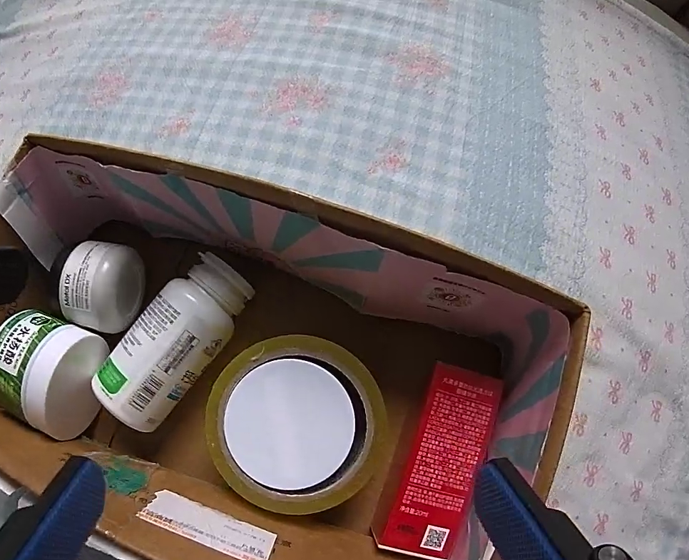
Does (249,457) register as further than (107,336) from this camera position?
No

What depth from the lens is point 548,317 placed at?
0.19 m

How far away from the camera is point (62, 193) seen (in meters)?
0.23

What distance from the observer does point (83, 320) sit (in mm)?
221

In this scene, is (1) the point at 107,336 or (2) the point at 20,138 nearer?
(1) the point at 107,336

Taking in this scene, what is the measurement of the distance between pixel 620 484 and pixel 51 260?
0.42 metres

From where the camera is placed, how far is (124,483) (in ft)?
0.61

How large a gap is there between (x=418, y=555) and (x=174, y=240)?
243mm

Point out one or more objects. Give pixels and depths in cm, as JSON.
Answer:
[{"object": "red carton", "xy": [443, 464], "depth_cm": 20.8}, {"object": "green-labelled white jar", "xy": [36, 374], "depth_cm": 18.5}, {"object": "yellow tape roll", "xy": [297, 424], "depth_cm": 21.1}, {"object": "white pill bottle", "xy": [172, 350], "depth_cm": 21.7}]

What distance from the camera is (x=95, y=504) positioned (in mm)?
89

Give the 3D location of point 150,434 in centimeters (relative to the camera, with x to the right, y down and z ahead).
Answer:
(-11.9, 9.4, 23.9)

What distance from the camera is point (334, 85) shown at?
32.0 centimetres

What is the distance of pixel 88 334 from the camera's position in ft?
0.71

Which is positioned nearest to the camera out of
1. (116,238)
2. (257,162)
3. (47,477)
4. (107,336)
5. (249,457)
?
(47,477)

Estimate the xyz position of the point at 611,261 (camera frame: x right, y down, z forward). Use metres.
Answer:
(0.202, -0.020, 0.285)

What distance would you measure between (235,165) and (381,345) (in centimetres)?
16.0

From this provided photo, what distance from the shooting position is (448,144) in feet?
1.01

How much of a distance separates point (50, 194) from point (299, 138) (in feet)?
0.57
